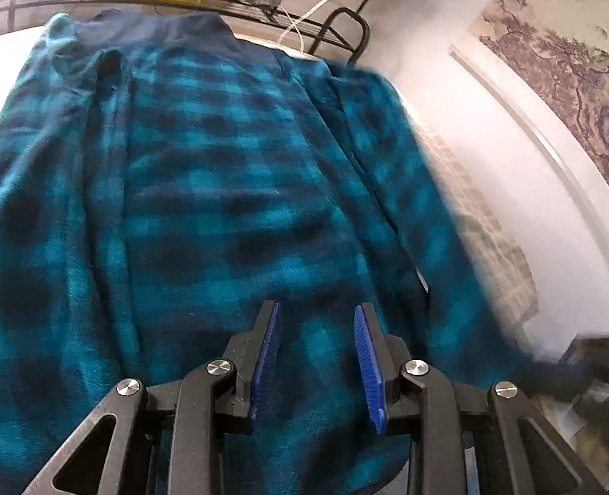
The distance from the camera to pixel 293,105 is 36.9 cm.
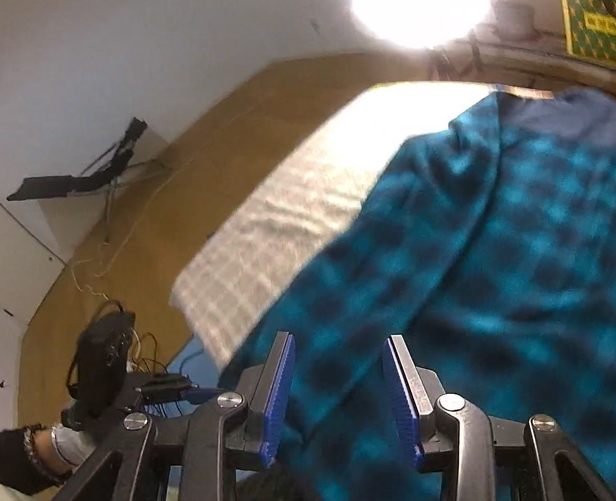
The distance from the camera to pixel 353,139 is 59.2 cm.
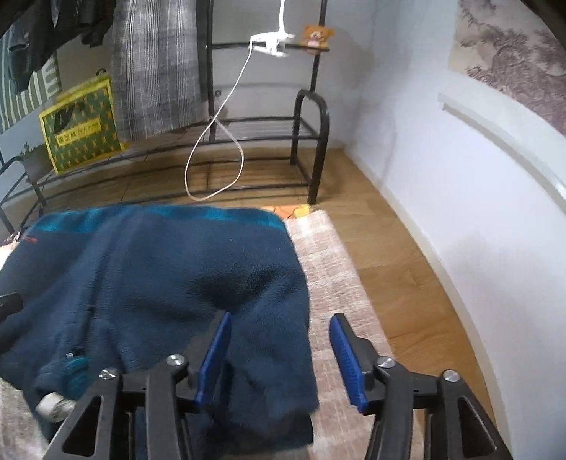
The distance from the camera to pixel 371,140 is 106.5 cm.
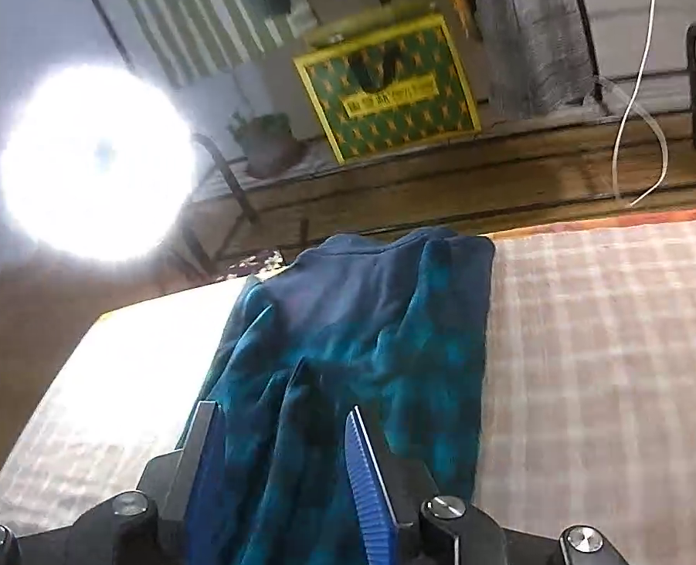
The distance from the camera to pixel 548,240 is 54.1 cm.
